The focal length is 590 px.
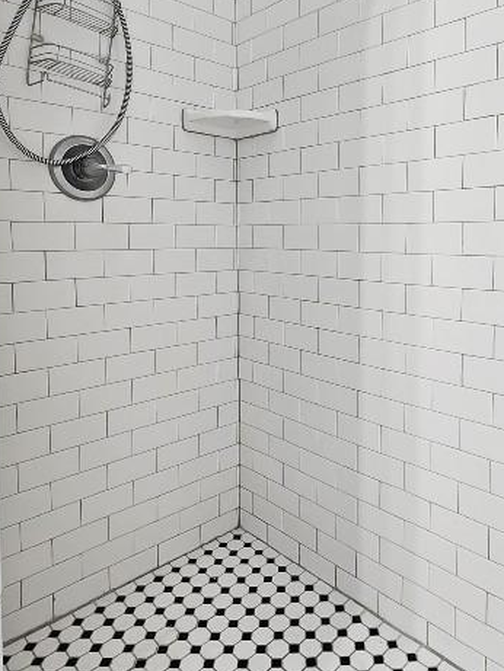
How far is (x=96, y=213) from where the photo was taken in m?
1.78

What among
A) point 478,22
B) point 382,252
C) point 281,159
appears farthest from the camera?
point 281,159

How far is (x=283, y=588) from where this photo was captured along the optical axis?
1863 mm

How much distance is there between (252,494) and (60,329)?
36.5 inches

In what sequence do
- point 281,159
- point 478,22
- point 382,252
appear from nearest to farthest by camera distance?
point 478,22
point 382,252
point 281,159

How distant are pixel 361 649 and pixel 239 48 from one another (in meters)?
1.95

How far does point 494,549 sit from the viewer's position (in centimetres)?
140

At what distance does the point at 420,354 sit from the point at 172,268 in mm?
862

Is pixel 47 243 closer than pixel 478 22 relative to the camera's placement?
No

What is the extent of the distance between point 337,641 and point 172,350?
103cm

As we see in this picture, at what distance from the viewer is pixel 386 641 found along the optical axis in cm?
161

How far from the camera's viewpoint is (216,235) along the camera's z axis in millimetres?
2094

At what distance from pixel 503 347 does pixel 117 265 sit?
112cm

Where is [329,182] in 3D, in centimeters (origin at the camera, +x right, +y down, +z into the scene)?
(23, -45, 178)

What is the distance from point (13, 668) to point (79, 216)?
1239 mm

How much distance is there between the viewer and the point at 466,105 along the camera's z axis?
55.8 inches

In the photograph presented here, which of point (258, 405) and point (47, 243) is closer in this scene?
point (47, 243)

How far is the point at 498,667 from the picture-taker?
4.56ft

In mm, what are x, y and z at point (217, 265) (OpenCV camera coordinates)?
(-115, -239, 2106)

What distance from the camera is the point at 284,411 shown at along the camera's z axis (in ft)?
6.59

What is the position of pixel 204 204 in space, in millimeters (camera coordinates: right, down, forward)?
(-155, -436, 2052)

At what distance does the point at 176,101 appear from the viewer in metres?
1.96

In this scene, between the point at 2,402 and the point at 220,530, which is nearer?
the point at 2,402
